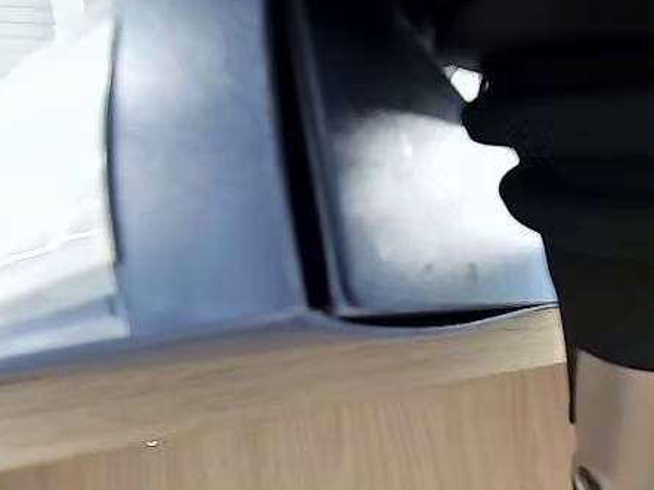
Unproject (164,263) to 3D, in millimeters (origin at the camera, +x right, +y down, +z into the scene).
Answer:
(-25, 3, 75)

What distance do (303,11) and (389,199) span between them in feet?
0.100

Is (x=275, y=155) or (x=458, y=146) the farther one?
(x=458, y=146)

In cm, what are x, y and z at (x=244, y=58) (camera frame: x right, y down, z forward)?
(-1.1, -2.5, 7.1)

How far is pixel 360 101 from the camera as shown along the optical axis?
0.262ft

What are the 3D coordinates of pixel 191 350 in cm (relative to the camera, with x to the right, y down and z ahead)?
(-2.5, 2.0, 8.8)

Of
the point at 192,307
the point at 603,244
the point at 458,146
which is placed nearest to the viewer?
the point at 603,244

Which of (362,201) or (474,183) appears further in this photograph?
(474,183)

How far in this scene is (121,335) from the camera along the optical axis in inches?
3.26

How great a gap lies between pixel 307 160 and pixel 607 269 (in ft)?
0.147

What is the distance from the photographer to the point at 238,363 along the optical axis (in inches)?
3.84

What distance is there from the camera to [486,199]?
103mm

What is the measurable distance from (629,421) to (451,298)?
3.9 cm

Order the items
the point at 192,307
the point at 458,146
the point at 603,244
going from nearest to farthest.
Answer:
the point at 603,244 < the point at 192,307 < the point at 458,146

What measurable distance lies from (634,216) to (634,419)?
0.033 m

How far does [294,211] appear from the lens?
7.2 centimetres

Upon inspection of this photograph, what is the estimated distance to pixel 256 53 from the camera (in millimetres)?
70

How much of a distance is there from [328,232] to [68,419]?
0.060m

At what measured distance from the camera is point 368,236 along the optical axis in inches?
3.12

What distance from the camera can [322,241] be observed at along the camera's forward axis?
0.074 m

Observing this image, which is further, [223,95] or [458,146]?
[458,146]

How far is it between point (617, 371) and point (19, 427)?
10.1cm

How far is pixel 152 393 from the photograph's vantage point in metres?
0.093
